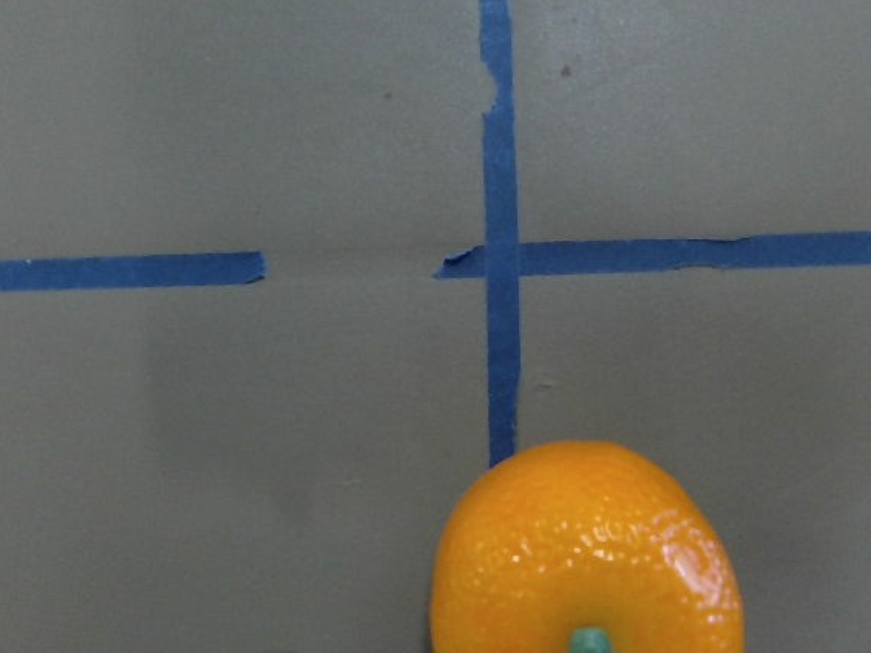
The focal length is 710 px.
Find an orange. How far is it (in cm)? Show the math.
Location: (573, 536)
Edges: (439, 547), (721, 547)
Apparent span = 721 - 439 = 282 px
Physical span ≈ 6.5 cm
Distance from the camera = focal length × physical span / apparent span = 710 × 6.5 / 282 = 16.4 cm
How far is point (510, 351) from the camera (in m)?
0.211
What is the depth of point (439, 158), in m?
0.218
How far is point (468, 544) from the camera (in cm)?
16.2
